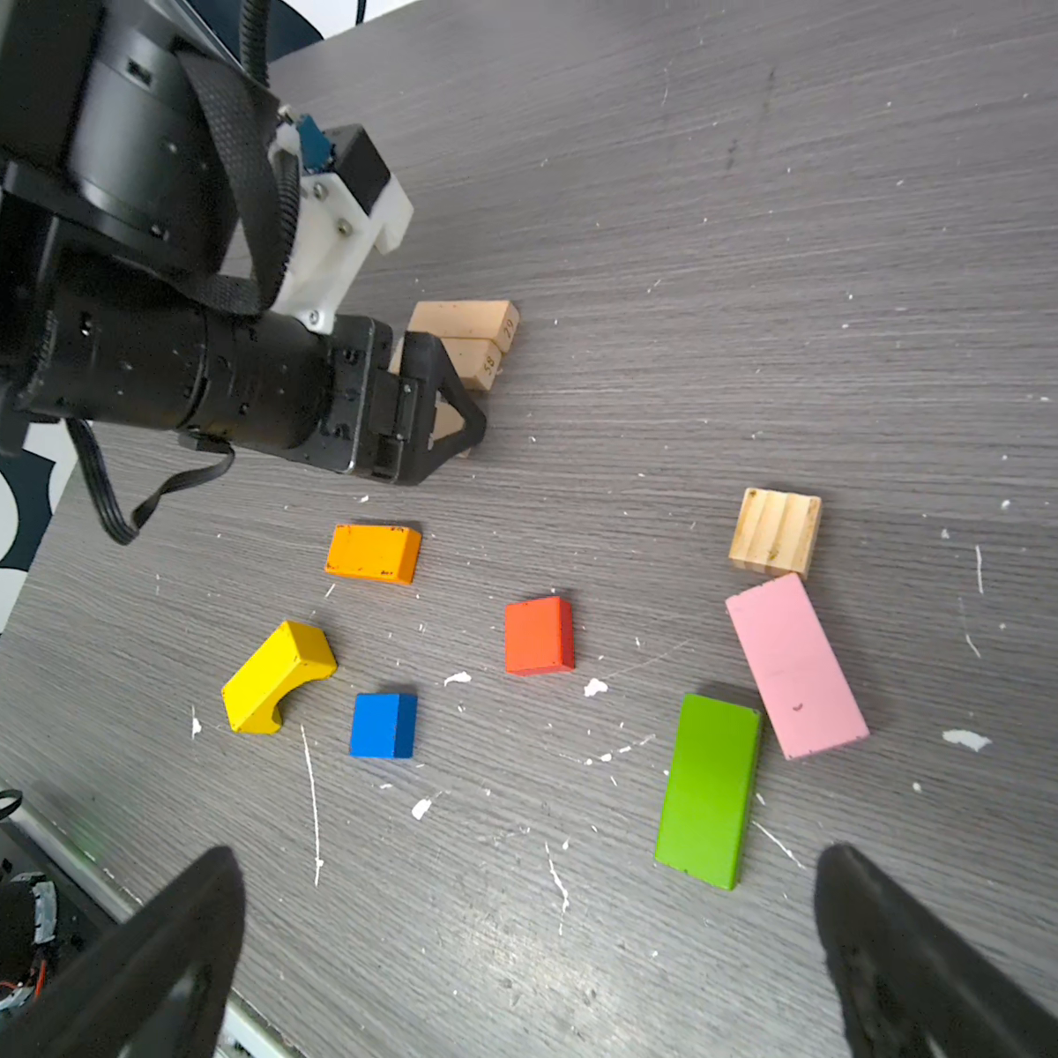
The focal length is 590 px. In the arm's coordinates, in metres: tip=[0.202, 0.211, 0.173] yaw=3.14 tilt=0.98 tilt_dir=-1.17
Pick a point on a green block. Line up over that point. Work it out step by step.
Green block: at (704, 813)
Spot straight below the gripper: (734, 828)
Error right in the image ≈ -0.010 m
Error up in the image ≈ 0.005 m
Image right, in the arm's axes = (cos(yaw), sin(yaw)) = (cos(3.14), sin(3.14)) = (-1.000, 0.002)
Image up, in the arm's axes = (-sin(yaw), cos(yaw)) = (-0.002, -1.000)
Move = error right × image right + error up × image up = -0.010 × (-1.000, 0.002) + 0.005 × (-0.002, -1.000) = (0.010, -0.005) m
New position = tip + move = (0.202, 0.211) + (0.010, -0.005) = (0.212, 0.206) m
Distance to move = √(0.010² + (-0.005)²) = 0.011 m
Lined up before the move (within 0.02 m)? 0.011 < 0.02, so yes
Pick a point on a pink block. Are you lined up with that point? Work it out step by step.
Pink block: at (810, 707)
Spot straight below the gripper: (734, 828)
Error right in the image ≈ 0.032 m
Error up in the image ≈ 0.037 m
Image right, in the arm's axes = (cos(yaw), sin(yaw)) = (cos(3.14), sin(3.14)) = (-1.000, 0.002)
Image up, in the arm's axes = (-sin(yaw), cos(yaw)) = (-0.002, -1.000)
Move = error right × image right + error up × image up = 0.032 × (-1.000, 0.002) + 0.037 × (-0.002, -1.000) = (-0.032, -0.037) m
New position = tip + move = (0.202, 0.211) + (-0.032, -0.037) = (0.170, 0.174) m
Distance to move = √((-0.032)² + (-0.037)²) = 0.049 m
Lined up (within 0.02 m)? 0.049 ≥ 0.02, so no
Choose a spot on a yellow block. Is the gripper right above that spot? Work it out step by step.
Yellow block: at (294, 659)
Spot straight below the gripper: (734, 828)
Error right in the image ≈ -0.216 m
Error up in the image ≈ 0.077 m
Image right, in the arm's axes = (cos(yaw), sin(yaw)) = (cos(3.14), sin(3.14)) = (-1.000, 0.002)
Image up, in the arm's axes = (-sin(yaw), cos(yaw)) = (-0.002, -1.000)
Move = error right × image right + error up × image up = -0.216 × (-1.000, 0.002) + 0.077 × (-0.002, -1.000) = (0.216, -0.077) m
New position = tip + move = (0.202, 0.211) + (0.216, -0.077) = (0.418, 0.134) m
Distance to move = √(0.216² + (-0.077)²) = 0.229 m
Lined up (within 0.02 m)? 0.229 ≥ 0.02, so no
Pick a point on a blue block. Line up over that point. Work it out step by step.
Blue block: at (382, 733)
Spot straight below the gripper: (734, 828)
Error right in the image ≈ -0.164 m
Error up in the image ≈ 0.039 m
Image right, in the arm's axes = (cos(yaw), sin(yaw)) = (cos(3.14), sin(3.14)) = (-1.000, 0.002)
Image up, in the arm's axes = (-sin(yaw), cos(yaw)) = (-0.002, -1.000)
Move = error right × image right + error up × image up = -0.164 × (-1.000, 0.002) + 0.039 × (-0.002, -1.000) = (0.164, -0.039) m
New position = tip + move = (0.202, 0.211) + (0.164, -0.039) = (0.366, 0.172) m
Distance to move = √(0.164² + (-0.039)²) = 0.169 m
Lined up before the move (within 0.02 m)? 0.169 ≥ 0.02, so no
